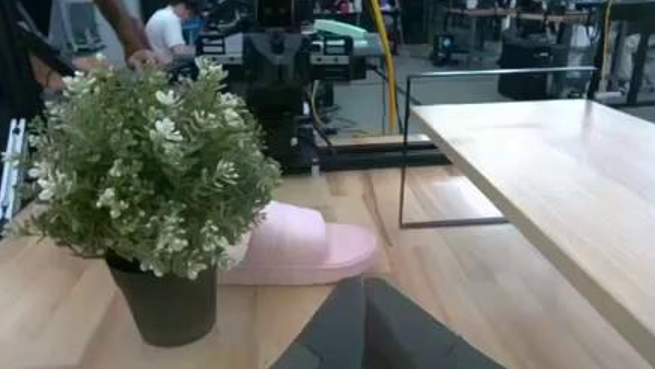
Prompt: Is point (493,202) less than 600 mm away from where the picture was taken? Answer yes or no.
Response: Yes.

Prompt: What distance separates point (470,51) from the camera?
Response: 4176 mm.

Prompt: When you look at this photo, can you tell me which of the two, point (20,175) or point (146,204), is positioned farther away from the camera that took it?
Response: Point (20,175).

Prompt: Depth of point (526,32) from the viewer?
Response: 3726 mm.

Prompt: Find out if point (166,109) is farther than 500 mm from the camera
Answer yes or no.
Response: No.

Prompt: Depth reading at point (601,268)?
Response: 215 mm.

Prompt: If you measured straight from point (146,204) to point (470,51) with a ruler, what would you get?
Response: 4243 mm.

